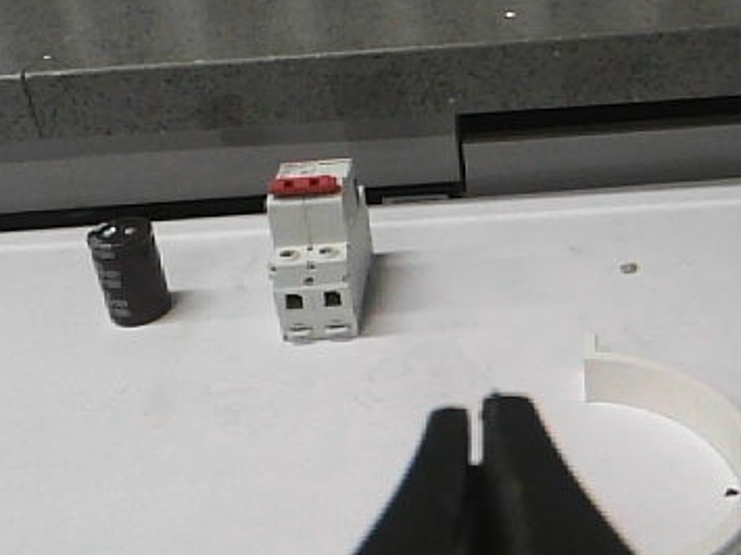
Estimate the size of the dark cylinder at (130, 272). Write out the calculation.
Actual size ≈ 5.2 cm
Opposite edges: (115, 219), (144, 322)
Size in the image = √((144 - 115)² + (322 - 219)²) = 107 px
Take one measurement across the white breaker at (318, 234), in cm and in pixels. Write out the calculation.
Actual size ≈ 8.2 cm
Opposite edges: (313, 160), (325, 337)
Size in the image = √((325 - 313)² + (337 - 160)²) = 177 px
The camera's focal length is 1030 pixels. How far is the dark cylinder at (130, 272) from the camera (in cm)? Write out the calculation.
Distance = focal length × actual size / size in the image = 1030 × 5.2 / 107 = 50.1 cm
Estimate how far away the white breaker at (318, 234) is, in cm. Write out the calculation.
Distance = focal length × actual size / size in the image = 1030 × 8.2 / 177 = 47.7 cm
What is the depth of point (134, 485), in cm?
39.9
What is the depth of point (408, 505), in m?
0.090
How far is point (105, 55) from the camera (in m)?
0.571
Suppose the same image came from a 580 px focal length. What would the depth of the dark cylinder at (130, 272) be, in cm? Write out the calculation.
Distance = focal length × actual size / size in the image = 580 × 5.2 / 107 = 28.2 cm
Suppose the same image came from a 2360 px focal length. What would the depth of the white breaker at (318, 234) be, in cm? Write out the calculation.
Distance = focal length × actual size / size in the image = 2360 × 8.2 / 177 = 109.3 cm
